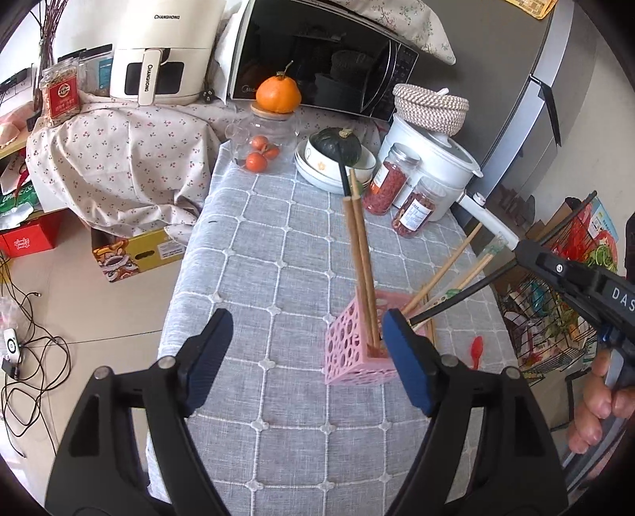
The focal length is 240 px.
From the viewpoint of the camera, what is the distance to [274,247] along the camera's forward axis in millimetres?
348

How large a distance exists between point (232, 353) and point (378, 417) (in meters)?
0.18

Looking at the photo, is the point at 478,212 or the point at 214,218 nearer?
the point at 214,218

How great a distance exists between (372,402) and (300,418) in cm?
8.7

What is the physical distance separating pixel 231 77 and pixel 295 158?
0.22 m

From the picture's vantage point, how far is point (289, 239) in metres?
0.36

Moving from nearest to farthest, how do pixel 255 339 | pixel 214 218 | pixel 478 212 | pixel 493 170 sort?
pixel 255 339 → pixel 214 218 → pixel 478 212 → pixel 493 170

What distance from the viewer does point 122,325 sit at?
45.8 centimetres

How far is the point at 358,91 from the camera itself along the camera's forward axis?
0.51 meters

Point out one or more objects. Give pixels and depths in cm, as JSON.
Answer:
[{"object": "grey checked tablecloth", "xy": [278, 254], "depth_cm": 34.2}, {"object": "pink holder", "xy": [349, 345], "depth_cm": 20.4}]

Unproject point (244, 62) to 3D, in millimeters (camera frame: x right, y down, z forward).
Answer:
(-118, -355, 351)

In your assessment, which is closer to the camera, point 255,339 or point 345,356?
point 345,356

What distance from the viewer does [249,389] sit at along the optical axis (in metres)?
0.21

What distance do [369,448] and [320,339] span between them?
0.15 m

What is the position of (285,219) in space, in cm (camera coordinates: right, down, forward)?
(-3.4, -4.9, 39.2)

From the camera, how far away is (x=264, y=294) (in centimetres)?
29.6

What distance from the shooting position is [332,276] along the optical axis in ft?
1.13

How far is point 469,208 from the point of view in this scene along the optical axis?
47.4 cm
